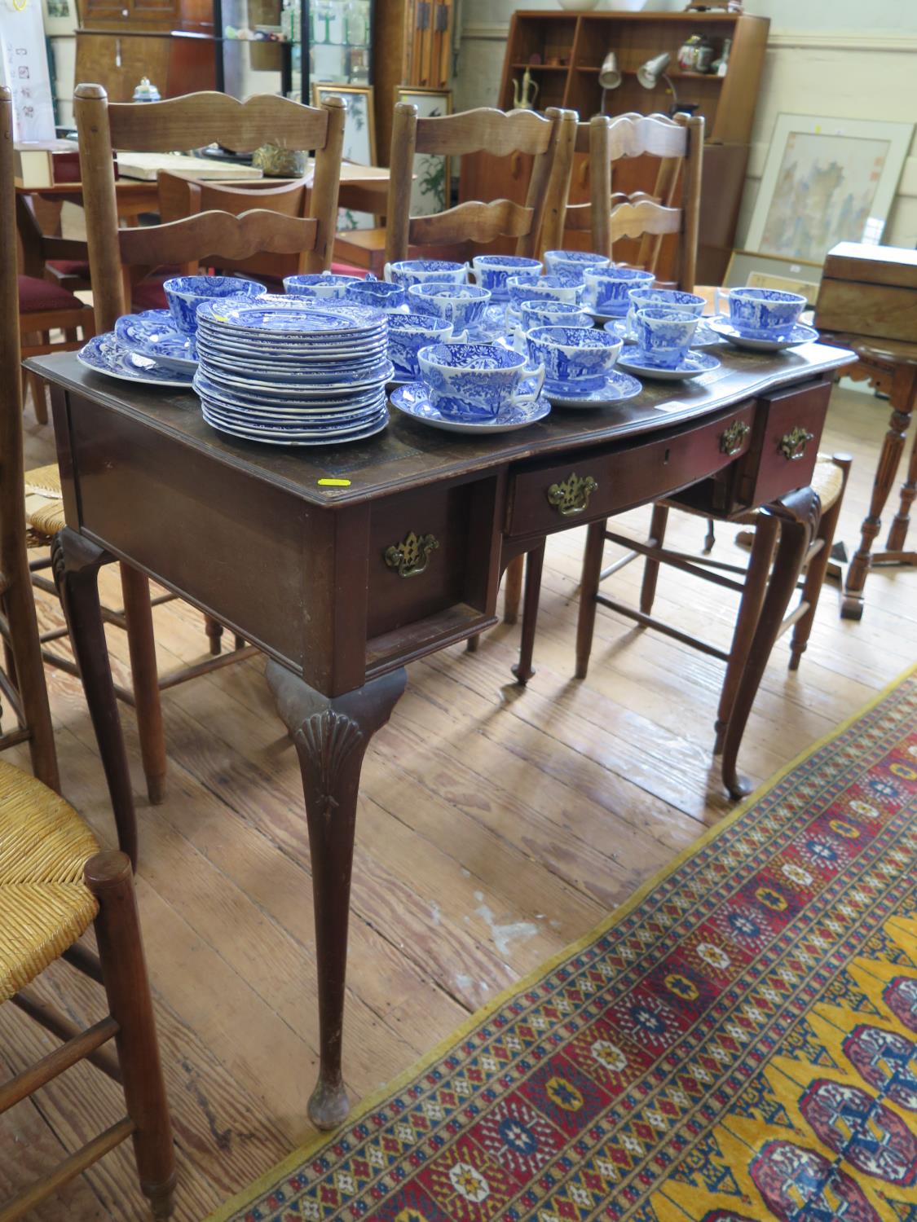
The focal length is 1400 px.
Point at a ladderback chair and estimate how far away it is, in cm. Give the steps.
Position in the image: (182, 251)
Opposite edges: (148, 793), (212, 94)
Size in the image = √((212 - 148)² + (793 - 94)²) = 702 px
True size ≈ 92.5 cm
Depth = focal length · true size / size in the image = 1400 · 92.5 / 702 = 184.5 cm
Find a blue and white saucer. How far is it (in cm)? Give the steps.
Position in the image: (437, 420)
Opposite edges: (391, 405), (542, 419)
Size in the image = √((542 - 391)² + (419 - 405)²) = 152 px
True size ≈ 16.3 cm
Depth = focal length · true size / size in the image = 1400 · 16.3 / 152 = 150.1 cm
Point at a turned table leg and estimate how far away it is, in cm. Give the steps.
Position in the image: (332, 841)
Opposite edges: (328, 1127), (332, 698)
Size in the image = √((332 - 328)² + (1127 - 698)²) = 429 px
True size ≈ 45.2 cm
Depth = focal length · true size / size in the image = 1400 · 45.2 / 429 = 147.5 cm
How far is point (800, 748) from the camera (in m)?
2.452
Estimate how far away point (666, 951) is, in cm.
193.8
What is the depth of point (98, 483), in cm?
165.9
